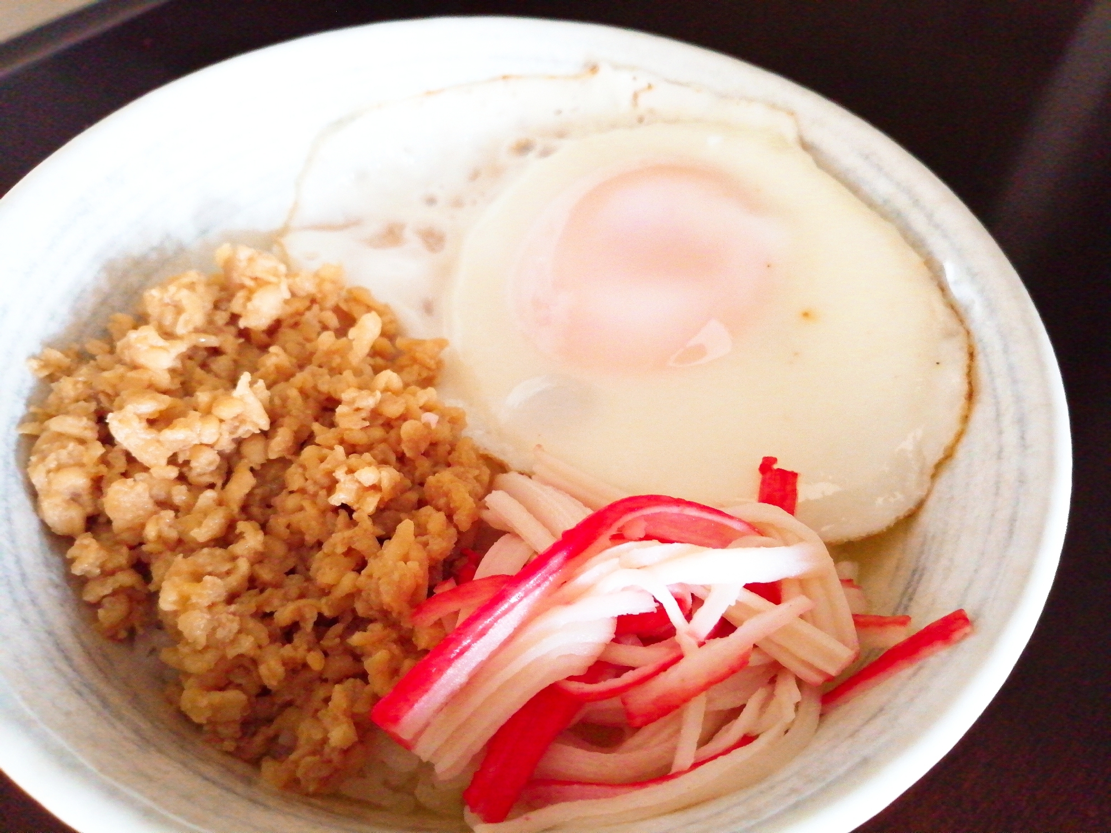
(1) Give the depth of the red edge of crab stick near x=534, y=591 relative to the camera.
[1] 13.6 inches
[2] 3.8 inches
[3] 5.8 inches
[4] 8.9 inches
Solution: 3
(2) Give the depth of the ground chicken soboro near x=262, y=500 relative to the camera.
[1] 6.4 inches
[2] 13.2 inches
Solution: 1
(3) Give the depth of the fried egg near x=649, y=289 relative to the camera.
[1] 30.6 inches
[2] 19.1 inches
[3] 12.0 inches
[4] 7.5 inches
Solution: 4
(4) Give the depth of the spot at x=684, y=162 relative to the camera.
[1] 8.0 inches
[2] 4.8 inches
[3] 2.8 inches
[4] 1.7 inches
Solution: 1
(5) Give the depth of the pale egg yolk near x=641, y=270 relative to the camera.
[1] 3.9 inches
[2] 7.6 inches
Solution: 2
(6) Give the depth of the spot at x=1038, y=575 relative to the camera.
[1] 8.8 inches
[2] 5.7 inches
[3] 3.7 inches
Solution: 2
